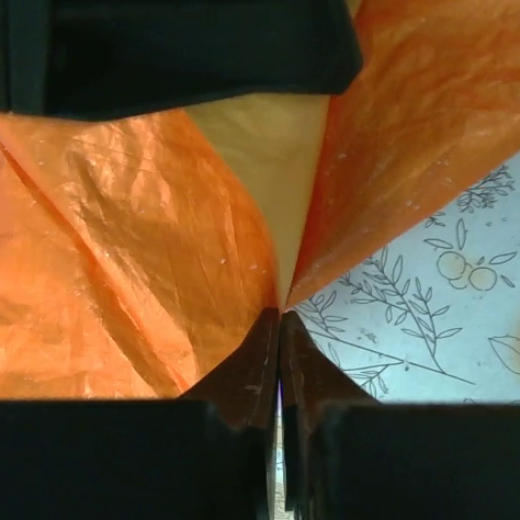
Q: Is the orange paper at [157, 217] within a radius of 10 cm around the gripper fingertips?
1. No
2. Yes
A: 2. Yes
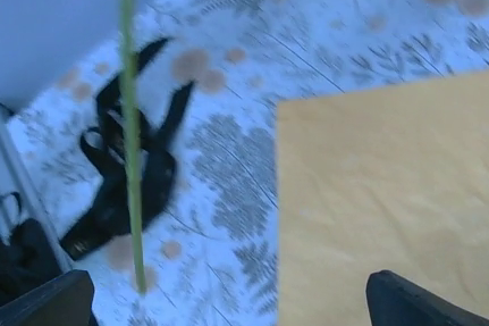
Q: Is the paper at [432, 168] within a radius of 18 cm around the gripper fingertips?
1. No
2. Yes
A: 1. No
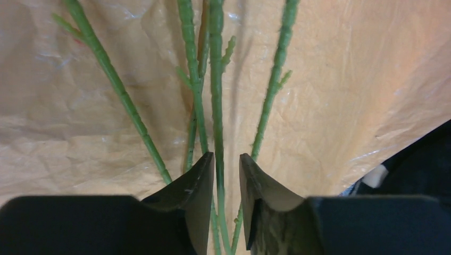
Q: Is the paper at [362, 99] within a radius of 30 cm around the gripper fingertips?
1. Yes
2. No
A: 1. Yes
